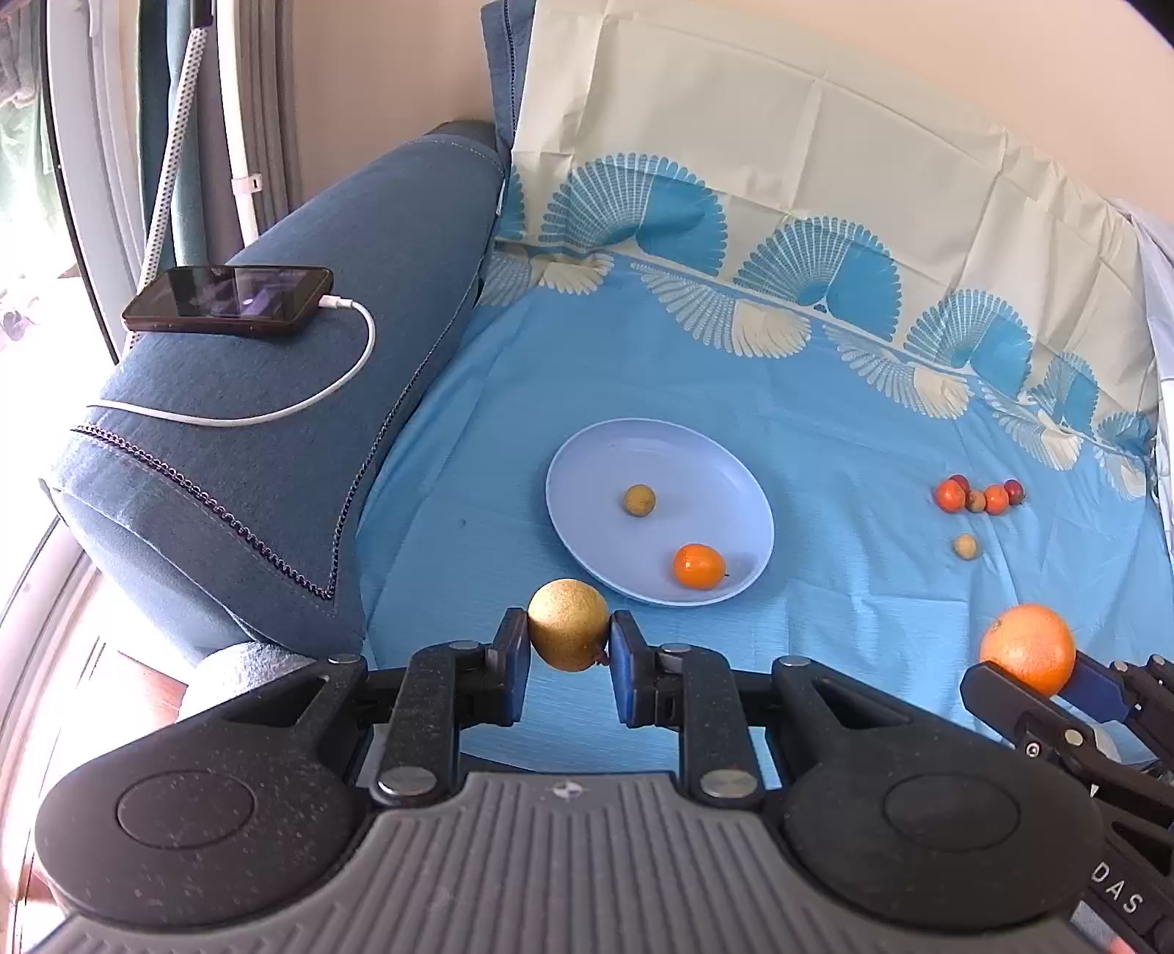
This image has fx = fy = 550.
Input: Across, is the plate bigger than 50 cm?
A. No B. Yes
Output: A. No
Input: Jaw opening for the orange at column 698, row 564?
A. 6 cm B. 4 cm
Output: B. 4 cm
Input: Estimate how far from the lens the tan fruit at column 569, row 610 is.
A. 13 cm B. 28 cm
Output: A. 13 cm
